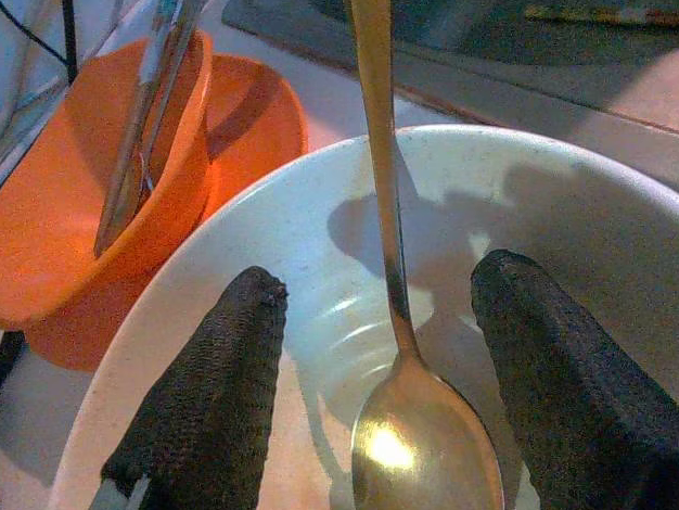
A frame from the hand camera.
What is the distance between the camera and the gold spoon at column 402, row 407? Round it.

11 centimetres, roughly.

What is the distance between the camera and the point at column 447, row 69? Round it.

21 centimetres, roughly.

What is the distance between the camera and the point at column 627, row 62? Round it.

17 centimetres, roughly.

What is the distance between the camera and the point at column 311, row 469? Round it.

13 centimetres, roughly.

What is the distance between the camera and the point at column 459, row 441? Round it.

10 centimetres, roughly.

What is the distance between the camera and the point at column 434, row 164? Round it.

11 centimetres, roughly.

